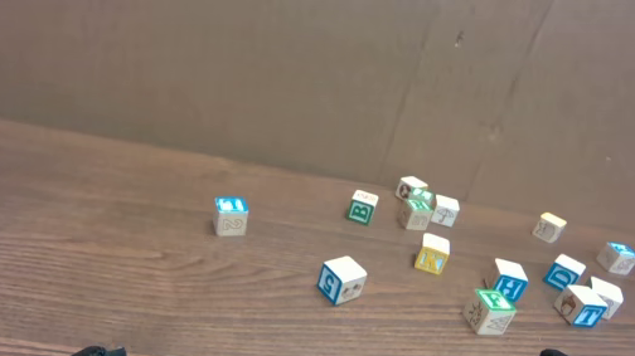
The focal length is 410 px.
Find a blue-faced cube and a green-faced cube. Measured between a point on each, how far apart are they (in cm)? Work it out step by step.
Blue-faced cube: pixel (343, 276), depth ≈ 36.6 cm
Green-faced cube: pixel (488, 312), depth ≈ 37.2 cm
Offset in the image plane ≈ 13.7 cm
Depth offset = 37.2 − 36.6 = 0.6 cm
Straight-line distance = √(offset in the image plane² + depth offset²) = √(13.7² + 0.6²) = 13.7 cm
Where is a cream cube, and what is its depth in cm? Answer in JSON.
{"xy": [549, 225], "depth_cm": 58.2}
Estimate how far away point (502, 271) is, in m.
0.431
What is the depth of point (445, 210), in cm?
55.3
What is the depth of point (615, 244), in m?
0.546
